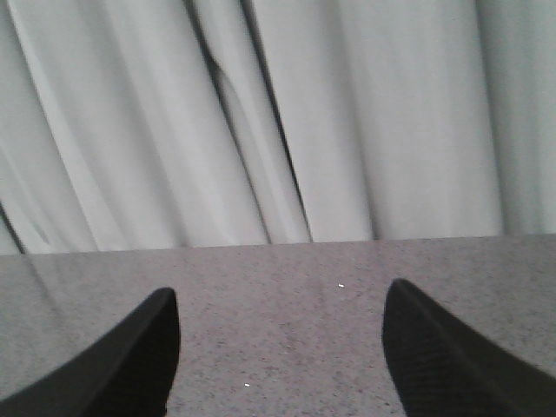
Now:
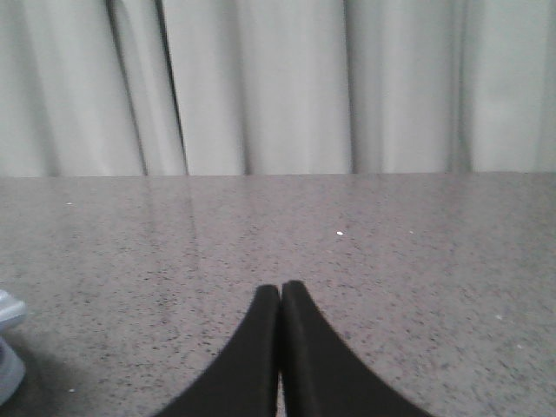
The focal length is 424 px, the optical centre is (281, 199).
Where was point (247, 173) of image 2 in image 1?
[375, 237]
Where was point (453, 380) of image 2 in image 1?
out of view
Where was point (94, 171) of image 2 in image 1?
[218, 239]
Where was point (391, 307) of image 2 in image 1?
out of view
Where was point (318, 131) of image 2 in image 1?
[459, 190]
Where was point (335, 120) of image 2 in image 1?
[480, 177]
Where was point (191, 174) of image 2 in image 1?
[315, 240]
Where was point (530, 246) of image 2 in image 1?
out of view
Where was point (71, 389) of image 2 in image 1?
out of view
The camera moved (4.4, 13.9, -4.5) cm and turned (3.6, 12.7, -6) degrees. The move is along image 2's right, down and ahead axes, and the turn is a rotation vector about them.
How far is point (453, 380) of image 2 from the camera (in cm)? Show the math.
Match in image 1: out of view, so can't triangulate
Estimated depth ~ 25.7 cm
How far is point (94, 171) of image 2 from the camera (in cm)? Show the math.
Match in image 1: (218, 239)
Lens distortion: small
Without the rotation = (218, 239) rotated by (-3.6, -12.7, 6) degrees = (110, 257)
Parallax in y = 257 - 171 = 86 px
Pixels from centre = 257 - 199 = 58 px
Depth = (focal length * move down - pixels from centre * move ahead) / parallax = (424 * 13.9 - 58 * (-4.5)) / 86 = (5893.6 - (-261)) / 86 = 6154.6 / 86 = 71.6 cm
